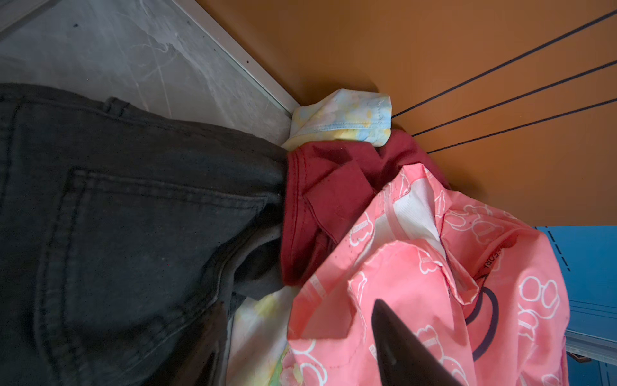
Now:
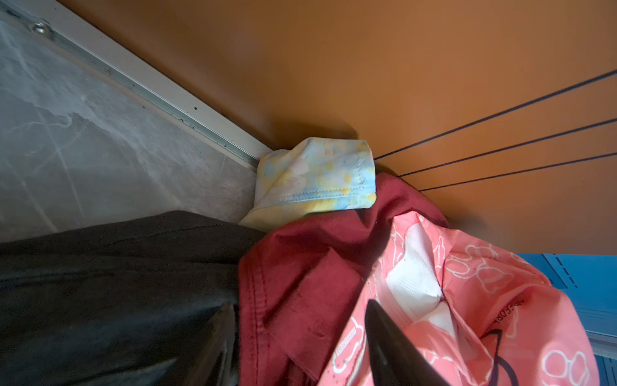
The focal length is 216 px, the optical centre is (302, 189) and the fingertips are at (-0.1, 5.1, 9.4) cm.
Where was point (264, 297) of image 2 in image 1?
[304, 175]
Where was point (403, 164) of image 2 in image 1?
[414, 123]
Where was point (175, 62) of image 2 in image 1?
[238, 21]
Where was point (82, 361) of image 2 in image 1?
[193, 175]
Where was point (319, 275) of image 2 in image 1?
[343, 173]
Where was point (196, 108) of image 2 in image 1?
[248, 62]
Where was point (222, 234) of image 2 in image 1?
[270, 145]
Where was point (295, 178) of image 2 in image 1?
[327, 114]
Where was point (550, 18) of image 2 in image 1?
out of view
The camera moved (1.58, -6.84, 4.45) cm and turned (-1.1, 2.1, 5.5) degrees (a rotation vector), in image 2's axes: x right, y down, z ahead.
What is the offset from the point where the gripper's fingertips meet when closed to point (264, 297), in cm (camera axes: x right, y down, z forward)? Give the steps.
Match in image 1: (304, 175)
Lens distortion: small
Without the rotation = (304, 175) rotated by (1.1, -2.1, -5.5) degrees = (295, 171)
Disparity in y = 171 - 297 = -126 px
Pixels from centre = 171 - 189 = -18 px
Depth = (focal length · move down - pixels from centre · move ahead) / disparity = (216 · (-6.84) - (-18) · 4.45) / (-126) = (-1477.44 - (-80.1)) / (-126) = -1397.34 / (-126) = 11.1 cm
Right of the camera ≈ -1.9 cm
Down from the camera ≈ 5.2 cm
From the fingertips = (right, down, depth) - fingertips = (-1.9, 5.2, 11.1) - (-0.1, 5.1, 9.4) = (-1.8, 0.1, 1.7) cm
Would closing now pinch that exact spot? maybe
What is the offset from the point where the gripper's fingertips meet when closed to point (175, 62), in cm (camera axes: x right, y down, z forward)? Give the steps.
Match in image 1: (238, 21)
Lens distortion: small, but non-square pixels can throw off triangulation
Depth ≈ 19.2 cm
Right of the camera ≈ -11.3 cm
Down from the camera ≈ -10.6 cm
From the fingertips = (right, down, depth) - fingertips = (-11.3, -10.6, 19.2) - (-0.1, 5.1, 9.4) = (-11.2, -15.7, 9.8) cm
Would closing now pinch that exact spot? no
